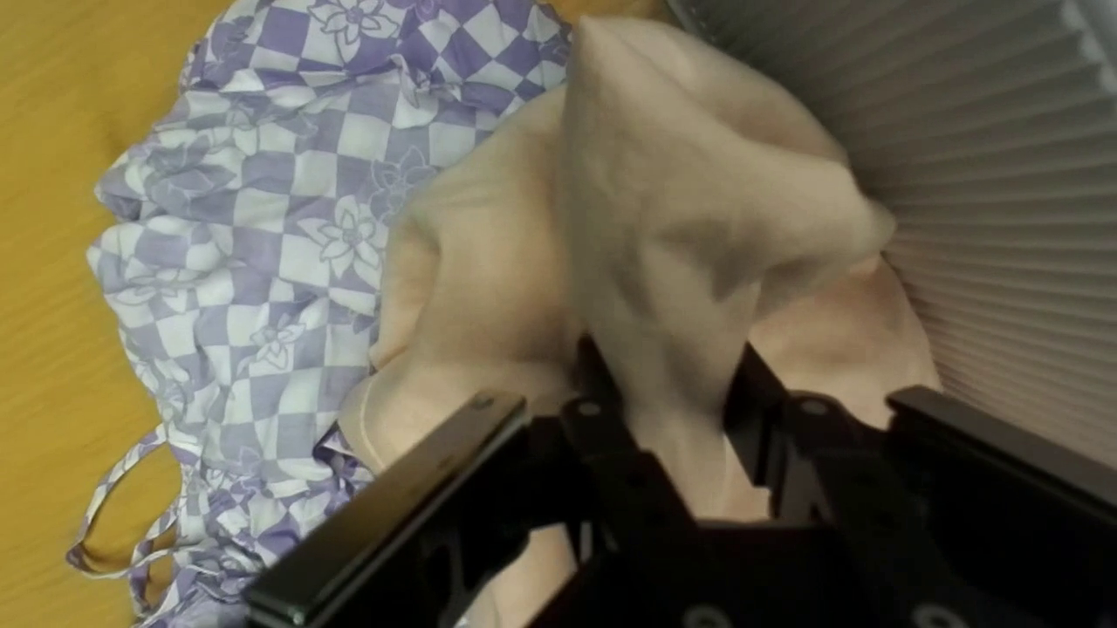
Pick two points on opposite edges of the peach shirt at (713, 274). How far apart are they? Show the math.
Real span ≈ 16.5 cm
Edge pixels: (392, 230), (910, 302)
Apparent span = √((910 - 392)² + (302 - 230)²) = 523 px
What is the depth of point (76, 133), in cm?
27.5
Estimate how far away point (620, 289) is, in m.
0.15
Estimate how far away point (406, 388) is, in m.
0.18
